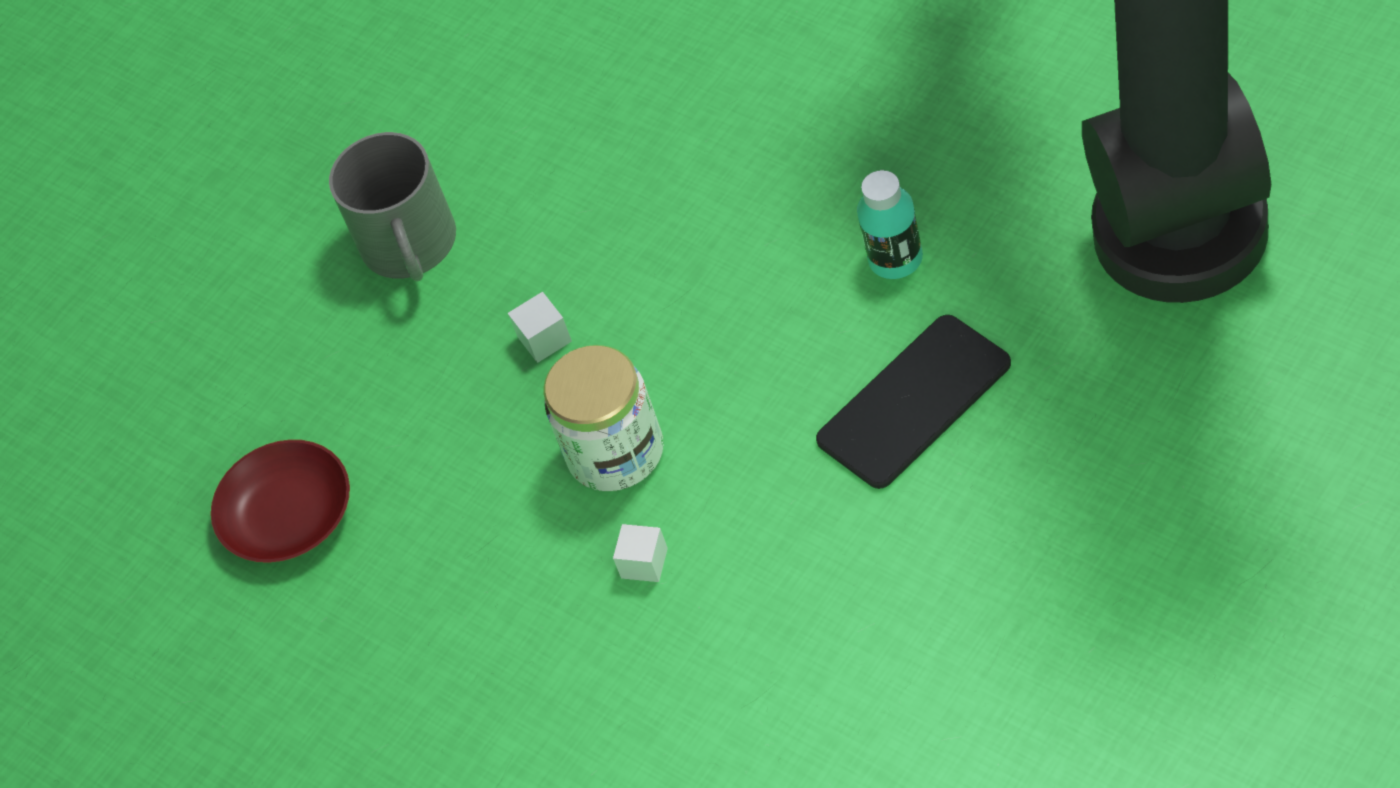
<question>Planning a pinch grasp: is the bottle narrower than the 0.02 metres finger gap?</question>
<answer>No.</answer>
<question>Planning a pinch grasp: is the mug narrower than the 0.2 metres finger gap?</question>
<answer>Yes.</answer>
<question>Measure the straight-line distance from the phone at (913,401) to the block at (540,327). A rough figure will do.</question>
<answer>Roughly 0.3 metres.</answer>
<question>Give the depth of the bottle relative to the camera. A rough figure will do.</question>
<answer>Roughly 2.3 metres.</answer>
